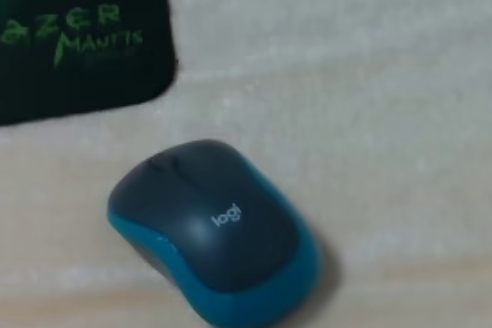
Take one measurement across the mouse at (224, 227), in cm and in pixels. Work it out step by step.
Real size ≈ 5.3 cm
Edges: (170, 282), (271, 182)
Size in pixels = √((271 - 170)² + (282 - 182)²) = 142 px
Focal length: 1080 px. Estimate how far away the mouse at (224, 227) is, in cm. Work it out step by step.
Distance = focal length · real size / size in pixels = 1080 · 5.3 / 142 = 40.3 cm
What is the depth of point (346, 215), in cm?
44.2
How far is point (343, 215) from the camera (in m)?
0.442
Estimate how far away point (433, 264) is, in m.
0.424
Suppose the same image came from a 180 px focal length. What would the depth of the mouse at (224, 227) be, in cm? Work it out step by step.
Distance = focal length · real size / size in pixels = 180 · 5.3 / 142 = 6.7 cm
